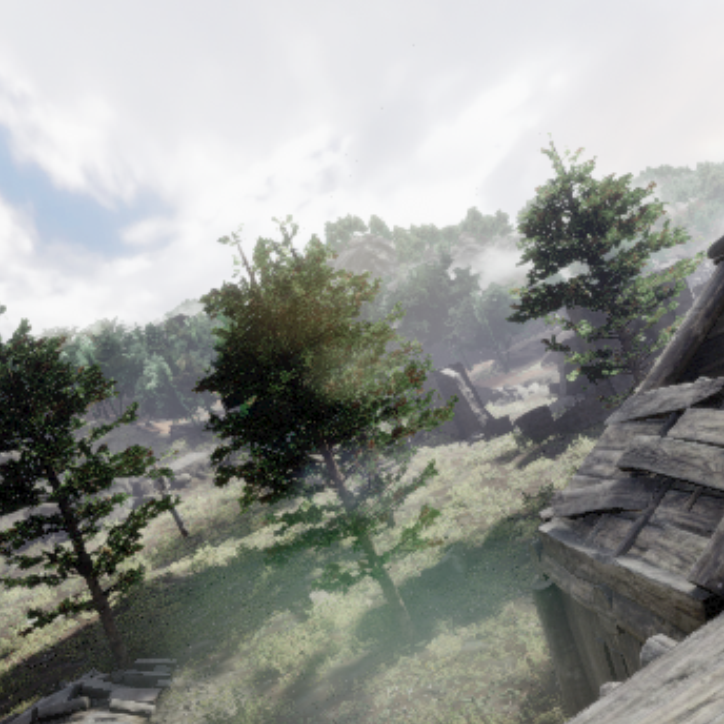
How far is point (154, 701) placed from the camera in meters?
16.3

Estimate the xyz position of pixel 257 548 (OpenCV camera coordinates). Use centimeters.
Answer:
(-431, 781, 2728)

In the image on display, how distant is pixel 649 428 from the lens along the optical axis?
8604 millimetres

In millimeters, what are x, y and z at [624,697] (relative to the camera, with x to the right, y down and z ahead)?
(1841, 2371, 4550)

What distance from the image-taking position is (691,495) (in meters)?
6.57

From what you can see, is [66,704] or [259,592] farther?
[259,592]

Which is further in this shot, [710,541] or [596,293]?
[596,293]

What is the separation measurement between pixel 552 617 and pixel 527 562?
28.4 feet

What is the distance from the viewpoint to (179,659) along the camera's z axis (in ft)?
60.8

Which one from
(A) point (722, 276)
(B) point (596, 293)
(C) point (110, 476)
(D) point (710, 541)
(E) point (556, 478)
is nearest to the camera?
(D) point (710, 541)

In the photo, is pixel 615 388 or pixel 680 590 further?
pixel 615 388

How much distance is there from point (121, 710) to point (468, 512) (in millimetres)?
13346

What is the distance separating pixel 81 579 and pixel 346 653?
22.0m

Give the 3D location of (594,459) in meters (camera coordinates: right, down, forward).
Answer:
(3.32, 1.44, 9.56)

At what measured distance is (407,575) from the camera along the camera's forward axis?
64.8 ft

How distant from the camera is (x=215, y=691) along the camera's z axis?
15.9 m

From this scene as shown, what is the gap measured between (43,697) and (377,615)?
984 centimetres

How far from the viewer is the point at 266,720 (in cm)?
1362

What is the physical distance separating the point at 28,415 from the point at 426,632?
1157cm

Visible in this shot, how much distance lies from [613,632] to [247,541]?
24852 millimetres

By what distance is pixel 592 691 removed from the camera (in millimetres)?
9353

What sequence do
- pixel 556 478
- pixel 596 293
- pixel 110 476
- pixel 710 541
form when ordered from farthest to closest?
pixel 556 478 → pixel 596 293 → pixel 110 476 → pixel 710 541

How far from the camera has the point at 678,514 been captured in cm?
657
